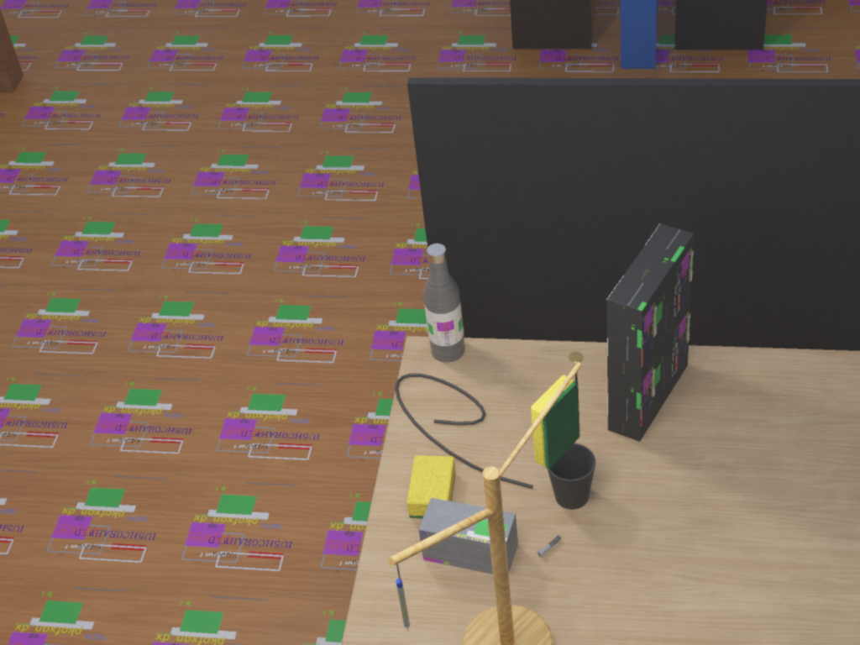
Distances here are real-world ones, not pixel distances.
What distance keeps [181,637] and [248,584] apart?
0.581 feet

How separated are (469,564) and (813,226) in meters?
0.951

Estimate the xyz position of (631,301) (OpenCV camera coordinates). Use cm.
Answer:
(29.6, -3.0, 209.2)

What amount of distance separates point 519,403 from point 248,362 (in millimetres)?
1285

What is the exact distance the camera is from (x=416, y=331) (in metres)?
3.526

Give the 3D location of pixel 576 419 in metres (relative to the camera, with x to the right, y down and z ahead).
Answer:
(0.193, 0.128, 1.882)

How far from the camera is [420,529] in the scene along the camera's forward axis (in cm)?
209.9

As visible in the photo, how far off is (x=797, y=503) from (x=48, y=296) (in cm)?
224.8

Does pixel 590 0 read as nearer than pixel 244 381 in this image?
No

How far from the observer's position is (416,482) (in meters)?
2.212

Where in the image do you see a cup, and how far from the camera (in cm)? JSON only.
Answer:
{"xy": [573, 477], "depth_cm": 222.0}

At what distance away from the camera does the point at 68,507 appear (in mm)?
3220

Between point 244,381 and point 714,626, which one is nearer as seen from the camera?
point 714,626

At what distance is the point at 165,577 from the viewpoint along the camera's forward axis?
120.29 inches

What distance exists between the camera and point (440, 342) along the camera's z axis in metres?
2.414

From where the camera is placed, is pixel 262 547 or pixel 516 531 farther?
pixel 262 547

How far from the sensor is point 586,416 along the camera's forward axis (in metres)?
2.328

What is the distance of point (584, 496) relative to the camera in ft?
7.137
